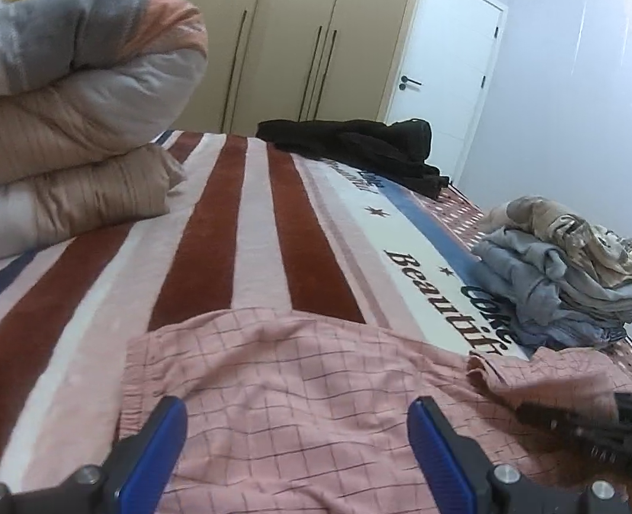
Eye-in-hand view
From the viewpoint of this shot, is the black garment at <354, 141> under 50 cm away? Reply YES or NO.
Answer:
NO
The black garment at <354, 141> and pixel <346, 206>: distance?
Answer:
41.5 cm
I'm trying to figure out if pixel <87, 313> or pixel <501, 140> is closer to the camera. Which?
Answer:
Pixel <87, 313>
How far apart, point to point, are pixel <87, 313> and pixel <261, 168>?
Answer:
62.7 cm
